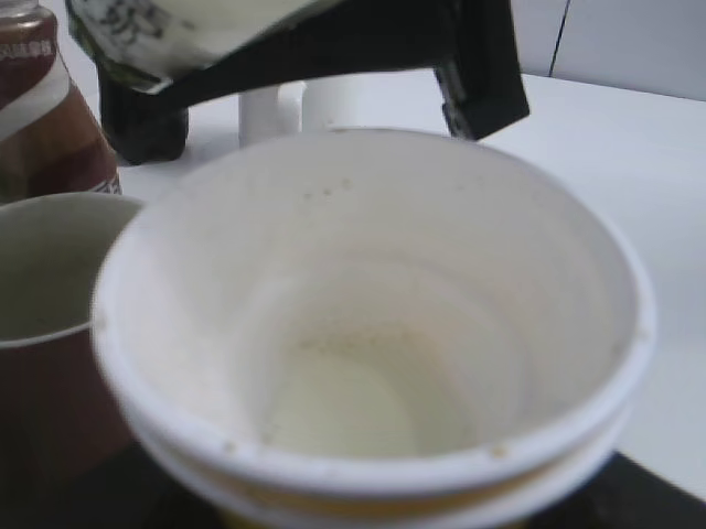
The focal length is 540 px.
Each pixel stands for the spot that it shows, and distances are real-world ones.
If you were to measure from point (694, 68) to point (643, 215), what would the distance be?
32.7 cm

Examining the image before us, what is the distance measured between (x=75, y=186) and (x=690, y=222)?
39.7cm

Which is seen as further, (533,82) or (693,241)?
(533,82)

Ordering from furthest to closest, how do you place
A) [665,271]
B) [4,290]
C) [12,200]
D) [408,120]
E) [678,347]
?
[408,120] → [665,271] → [678,347] → [12,200] → [4,290]

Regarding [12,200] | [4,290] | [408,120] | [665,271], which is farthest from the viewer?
[408,120]

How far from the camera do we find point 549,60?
67.3cm

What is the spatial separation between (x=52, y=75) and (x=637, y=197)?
388 mm

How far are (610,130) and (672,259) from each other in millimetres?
215

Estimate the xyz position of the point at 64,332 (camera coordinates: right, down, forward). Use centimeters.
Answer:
(-7.7, 2.3, 14.6)

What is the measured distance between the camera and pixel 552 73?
26.72 inches

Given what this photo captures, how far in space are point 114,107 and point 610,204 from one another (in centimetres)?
36.1

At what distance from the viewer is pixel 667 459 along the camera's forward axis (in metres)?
0.229

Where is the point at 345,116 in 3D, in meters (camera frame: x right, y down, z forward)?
(-0.005, -0.094, 0.392)

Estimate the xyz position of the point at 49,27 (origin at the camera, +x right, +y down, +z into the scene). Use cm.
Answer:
(-12.2, -8.8, 22.0)

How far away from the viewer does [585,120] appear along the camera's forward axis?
0.540 meters

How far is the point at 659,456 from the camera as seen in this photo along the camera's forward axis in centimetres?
22.9

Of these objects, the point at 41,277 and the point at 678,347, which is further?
the point at 678,347

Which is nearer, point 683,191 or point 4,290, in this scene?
point 4,290

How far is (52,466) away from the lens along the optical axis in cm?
16.1

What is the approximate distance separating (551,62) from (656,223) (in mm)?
359

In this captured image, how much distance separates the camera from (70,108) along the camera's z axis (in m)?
0.235

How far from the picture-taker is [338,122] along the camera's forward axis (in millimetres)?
387

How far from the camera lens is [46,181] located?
0.239m
